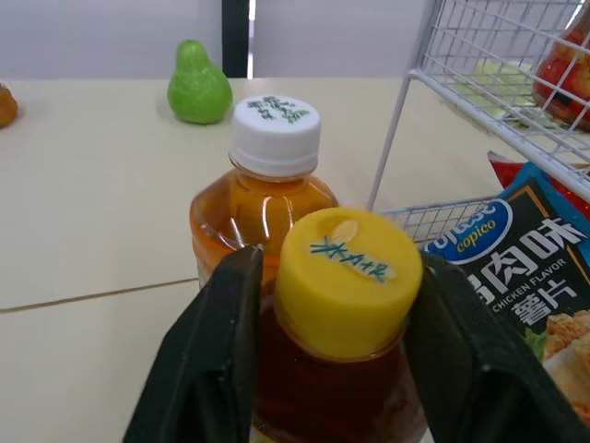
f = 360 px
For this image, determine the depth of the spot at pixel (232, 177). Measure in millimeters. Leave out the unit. 134
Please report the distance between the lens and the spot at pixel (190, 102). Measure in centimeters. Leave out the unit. 40.6
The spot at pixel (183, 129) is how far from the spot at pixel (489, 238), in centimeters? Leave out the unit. 34.4
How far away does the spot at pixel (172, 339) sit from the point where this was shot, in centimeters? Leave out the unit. 6.3
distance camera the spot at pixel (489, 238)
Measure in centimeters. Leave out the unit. 19.4
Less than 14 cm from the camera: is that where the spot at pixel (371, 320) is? Yes
